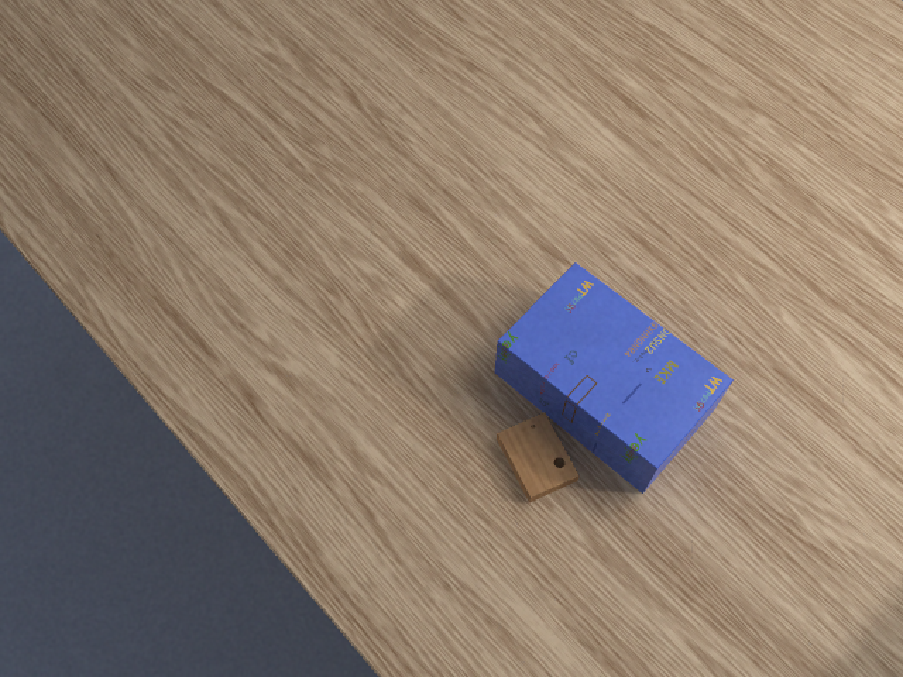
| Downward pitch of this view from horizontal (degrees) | 64 |
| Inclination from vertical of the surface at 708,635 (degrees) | 90 |
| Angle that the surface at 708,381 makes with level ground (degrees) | 0 |
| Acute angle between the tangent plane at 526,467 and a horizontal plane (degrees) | 0 |
